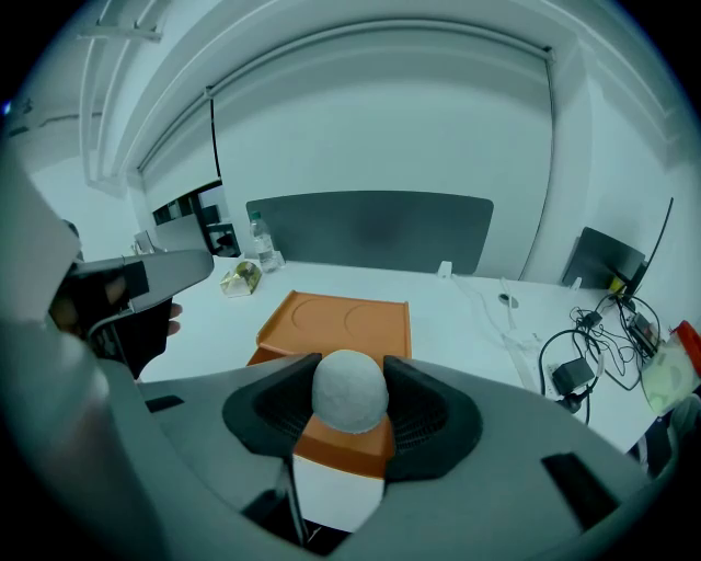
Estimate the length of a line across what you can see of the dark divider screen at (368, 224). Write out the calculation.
Actual size ≈ 25.1 cm
Opposite edges: (365, 267), (371, 190)
Size in pixels = √((371 − 365)² + (267 − 190)²) = 77 px
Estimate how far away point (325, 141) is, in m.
0.609
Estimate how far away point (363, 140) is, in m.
0.577
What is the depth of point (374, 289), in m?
0.492
